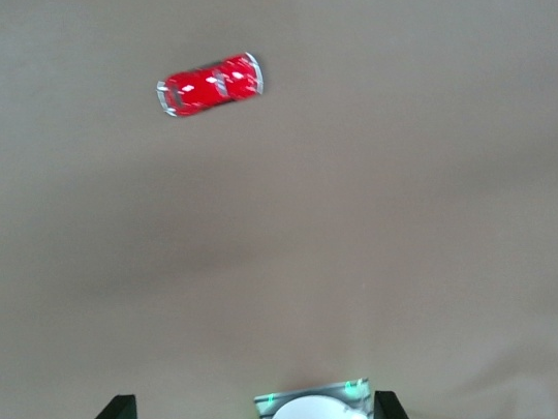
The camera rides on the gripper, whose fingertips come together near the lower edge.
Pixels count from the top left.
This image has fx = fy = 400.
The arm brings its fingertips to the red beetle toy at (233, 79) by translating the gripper 1.8 in left, 8.9 in up and 12.0 in forward.
